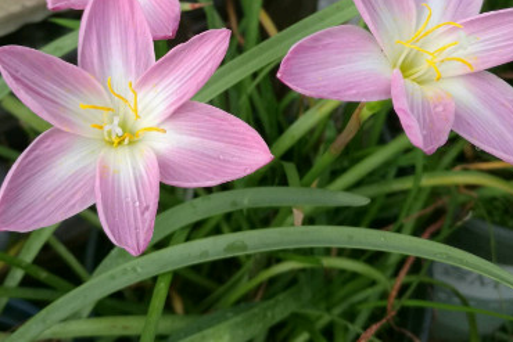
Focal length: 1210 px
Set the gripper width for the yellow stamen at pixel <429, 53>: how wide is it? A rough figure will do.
~18 mm

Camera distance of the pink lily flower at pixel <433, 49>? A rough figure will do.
~303 mm

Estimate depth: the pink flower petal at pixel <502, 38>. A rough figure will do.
~297 mm

